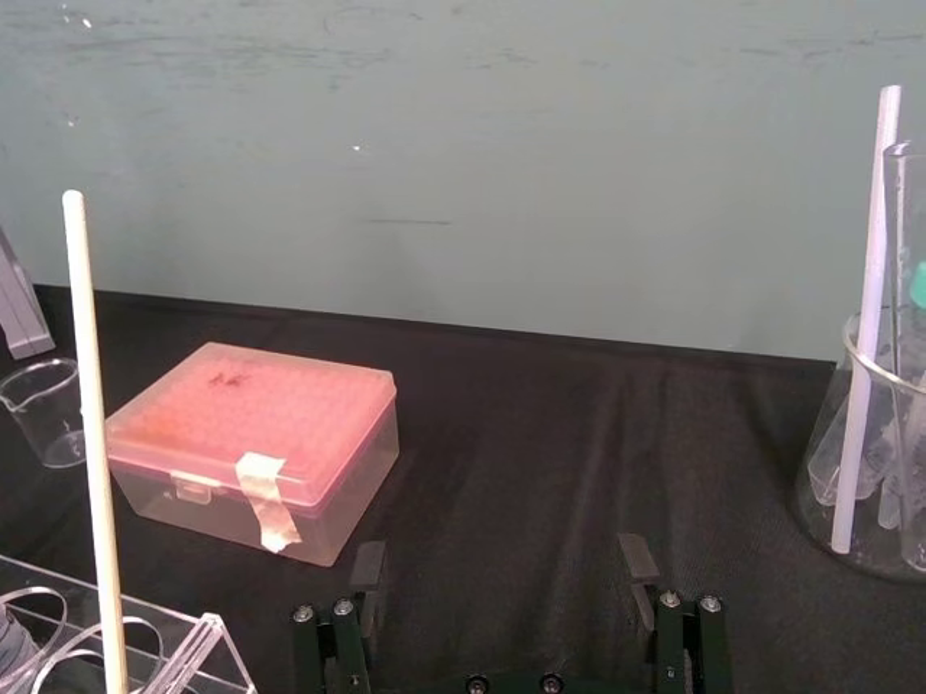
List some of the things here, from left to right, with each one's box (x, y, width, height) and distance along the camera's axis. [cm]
small clear beaker: [0, 359, 85, 109]; 29.1 cm
grey plastic object: [0, 228, 55, 132]; 41.0 cm
pink plastic box: [107, 343, 291, 222]; 24.1 cm
white plastic rod: [831, 85, 70, 469]; 22.7 cm

